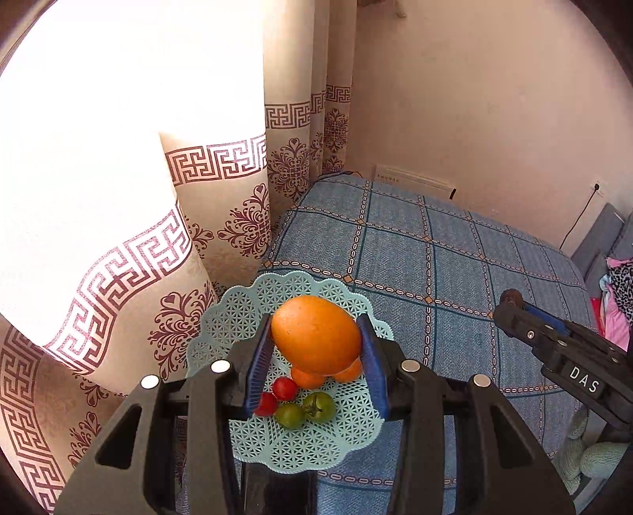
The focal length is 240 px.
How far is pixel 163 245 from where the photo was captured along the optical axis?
0.524 ft

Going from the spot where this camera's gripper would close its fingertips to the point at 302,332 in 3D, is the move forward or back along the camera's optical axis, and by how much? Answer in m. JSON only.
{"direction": "back", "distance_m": 0.032}

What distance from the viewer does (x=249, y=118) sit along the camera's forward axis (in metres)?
0.239

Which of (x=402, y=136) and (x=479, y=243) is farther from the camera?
(x=402, y=136)

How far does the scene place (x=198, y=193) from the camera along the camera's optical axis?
0.284m

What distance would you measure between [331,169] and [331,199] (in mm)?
343

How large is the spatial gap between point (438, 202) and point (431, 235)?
0.496 feet

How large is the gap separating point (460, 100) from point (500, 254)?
0.750m

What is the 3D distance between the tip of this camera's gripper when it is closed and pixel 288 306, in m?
0.028

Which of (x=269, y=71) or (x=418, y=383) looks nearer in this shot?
(x=418, y=383)

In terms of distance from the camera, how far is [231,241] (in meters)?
0.358

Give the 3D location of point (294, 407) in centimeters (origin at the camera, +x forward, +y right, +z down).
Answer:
(21.3, -2.0, 14.9)

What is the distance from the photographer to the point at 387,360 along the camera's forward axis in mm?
84

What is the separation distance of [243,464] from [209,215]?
31.6cm

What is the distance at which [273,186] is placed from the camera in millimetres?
500

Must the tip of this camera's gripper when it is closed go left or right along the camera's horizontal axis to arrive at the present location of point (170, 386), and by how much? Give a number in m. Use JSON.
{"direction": "left", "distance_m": 0.053}

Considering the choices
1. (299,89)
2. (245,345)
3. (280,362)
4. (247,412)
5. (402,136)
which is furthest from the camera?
(402,136)

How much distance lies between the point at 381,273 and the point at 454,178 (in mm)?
952

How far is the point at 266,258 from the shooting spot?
38.1cm

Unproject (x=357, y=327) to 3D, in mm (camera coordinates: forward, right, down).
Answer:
(111, 21, 32)

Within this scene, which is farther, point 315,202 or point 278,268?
point 315,202

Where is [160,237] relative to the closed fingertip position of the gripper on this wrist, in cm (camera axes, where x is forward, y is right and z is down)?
(2.4, -11.3, -5.1)

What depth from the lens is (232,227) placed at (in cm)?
33.9

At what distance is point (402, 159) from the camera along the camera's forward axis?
39.94 inches

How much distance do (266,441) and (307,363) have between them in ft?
0.541

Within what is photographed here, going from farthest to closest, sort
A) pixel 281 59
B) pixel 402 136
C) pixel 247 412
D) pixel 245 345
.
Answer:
pixel 402 136, pixel 281 59, pixel 245 345, pixel 247 412

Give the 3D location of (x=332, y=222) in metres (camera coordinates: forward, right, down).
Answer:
(0.421, 0.034, -0.066)
